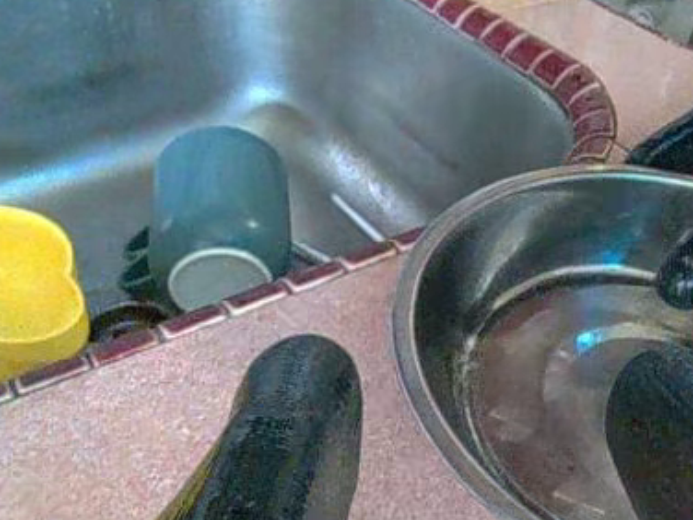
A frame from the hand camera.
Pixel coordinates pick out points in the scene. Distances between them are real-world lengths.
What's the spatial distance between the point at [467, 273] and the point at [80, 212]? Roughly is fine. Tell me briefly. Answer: That's roughly 14 inches.
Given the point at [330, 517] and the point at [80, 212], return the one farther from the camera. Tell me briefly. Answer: The point at [80, 212] is the farther one.
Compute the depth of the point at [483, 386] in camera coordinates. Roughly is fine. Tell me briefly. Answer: Depth: 8 inches.
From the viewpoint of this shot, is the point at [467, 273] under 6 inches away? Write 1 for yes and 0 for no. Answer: 0
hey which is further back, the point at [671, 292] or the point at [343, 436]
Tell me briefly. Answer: The point at [671, 292] is deeper.
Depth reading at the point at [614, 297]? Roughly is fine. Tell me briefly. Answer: I'd estimate 9 inches.
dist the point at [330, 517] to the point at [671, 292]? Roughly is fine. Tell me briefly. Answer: Somewhere around 6 inches.
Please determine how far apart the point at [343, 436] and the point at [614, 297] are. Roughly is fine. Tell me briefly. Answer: Roughly 6 inches.
